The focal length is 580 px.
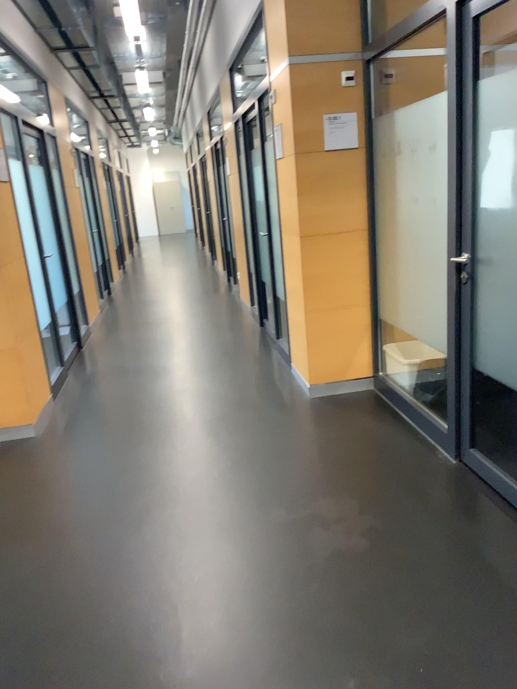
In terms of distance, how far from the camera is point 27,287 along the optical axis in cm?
377

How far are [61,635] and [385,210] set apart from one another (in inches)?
114

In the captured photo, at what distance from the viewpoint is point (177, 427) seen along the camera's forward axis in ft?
11.9

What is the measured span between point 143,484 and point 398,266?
2.09 m

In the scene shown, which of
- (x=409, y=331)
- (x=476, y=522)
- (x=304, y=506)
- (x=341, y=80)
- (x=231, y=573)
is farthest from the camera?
(x=409, y=331)

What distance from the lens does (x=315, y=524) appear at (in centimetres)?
246

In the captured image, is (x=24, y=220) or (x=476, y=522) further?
(x=24, y=220)

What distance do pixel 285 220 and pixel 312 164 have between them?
1.24ft

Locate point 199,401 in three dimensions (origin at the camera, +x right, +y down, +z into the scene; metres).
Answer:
(-0.42, 0.41, 4.05)

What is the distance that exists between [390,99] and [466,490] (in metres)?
2.37

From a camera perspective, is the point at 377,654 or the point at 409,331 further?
the point at 409,331

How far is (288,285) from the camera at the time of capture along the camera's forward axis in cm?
379

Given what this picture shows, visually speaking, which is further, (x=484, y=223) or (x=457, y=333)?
(x=457, y=333)

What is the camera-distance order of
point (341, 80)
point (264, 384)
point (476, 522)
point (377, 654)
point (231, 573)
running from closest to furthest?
point (377, 654)
point (231, 573)
point (476, 522)
point (341, 80)
point (264, 384)

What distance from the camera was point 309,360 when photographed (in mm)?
3896

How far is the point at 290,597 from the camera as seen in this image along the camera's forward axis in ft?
6.67

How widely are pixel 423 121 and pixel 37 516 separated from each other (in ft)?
10.0

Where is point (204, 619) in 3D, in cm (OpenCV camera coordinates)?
(-19, 94, 196)

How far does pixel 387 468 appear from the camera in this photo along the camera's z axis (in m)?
2.87

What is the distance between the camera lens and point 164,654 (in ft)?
6.00

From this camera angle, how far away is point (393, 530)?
93.3 inches

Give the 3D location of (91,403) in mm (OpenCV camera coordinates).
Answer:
(-1215, 443, 4168)

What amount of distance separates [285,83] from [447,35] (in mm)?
1187
